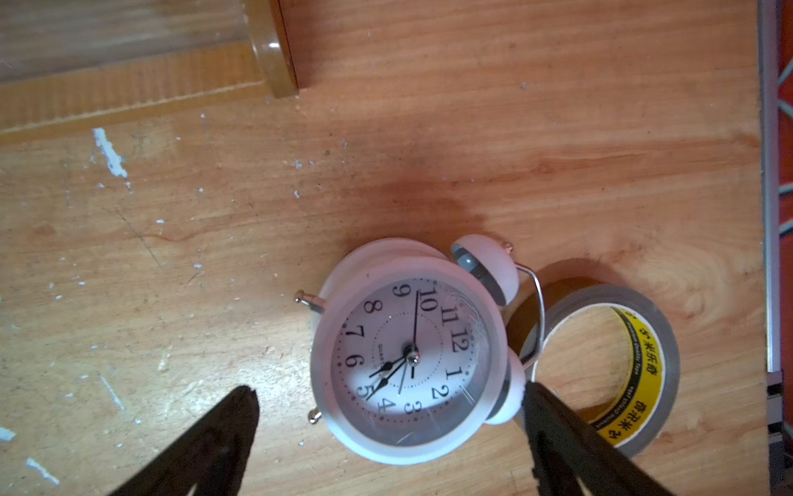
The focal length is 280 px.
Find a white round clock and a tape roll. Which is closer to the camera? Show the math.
White round clock: at (416, 369), depth ≈ 11.6 cm
Tape roll: at (629, 422), depth ≈ 16.8 cm
Comparison: 11.6 < 16.8
Answer: white round clock
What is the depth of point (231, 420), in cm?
8.1
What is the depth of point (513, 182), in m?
0.165
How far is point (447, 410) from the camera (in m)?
0.116
